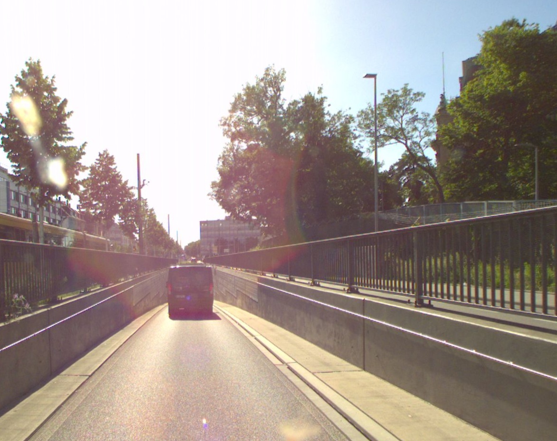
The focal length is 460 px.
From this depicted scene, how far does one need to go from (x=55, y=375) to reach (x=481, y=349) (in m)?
5.53

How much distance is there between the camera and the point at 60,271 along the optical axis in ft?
26.1

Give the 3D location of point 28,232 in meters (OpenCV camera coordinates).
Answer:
(-12.41, 0.46, 21.05)

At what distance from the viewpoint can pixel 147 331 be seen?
41.4 feet

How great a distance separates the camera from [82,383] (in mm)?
6058

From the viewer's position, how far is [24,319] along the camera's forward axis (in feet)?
17.8

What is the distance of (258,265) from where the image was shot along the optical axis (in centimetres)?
1922

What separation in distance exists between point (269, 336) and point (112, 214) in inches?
475

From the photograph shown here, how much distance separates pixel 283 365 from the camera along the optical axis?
7871mm

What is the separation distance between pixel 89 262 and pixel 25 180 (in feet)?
9.25

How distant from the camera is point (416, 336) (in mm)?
5825

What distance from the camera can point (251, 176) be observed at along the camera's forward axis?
51.7m

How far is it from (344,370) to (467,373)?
2.67m

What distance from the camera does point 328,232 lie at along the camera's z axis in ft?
129

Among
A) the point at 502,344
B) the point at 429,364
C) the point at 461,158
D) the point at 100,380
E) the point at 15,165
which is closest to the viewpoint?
the point at 502,344

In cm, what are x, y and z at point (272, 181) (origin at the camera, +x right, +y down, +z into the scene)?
(-93, -381, 4738)

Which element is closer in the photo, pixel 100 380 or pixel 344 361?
pixel 100 380

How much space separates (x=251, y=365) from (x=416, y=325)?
302 centimetres

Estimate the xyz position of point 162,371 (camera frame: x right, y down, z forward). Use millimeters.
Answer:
(-1873, 2388, 7046)

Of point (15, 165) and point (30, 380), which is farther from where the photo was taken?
point (15, 165)

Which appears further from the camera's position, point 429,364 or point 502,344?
point 429,364

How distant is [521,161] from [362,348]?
30810 millimetres

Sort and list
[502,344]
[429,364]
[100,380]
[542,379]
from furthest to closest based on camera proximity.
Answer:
[100,380]
[429,364]
[502,344]
[542,379]
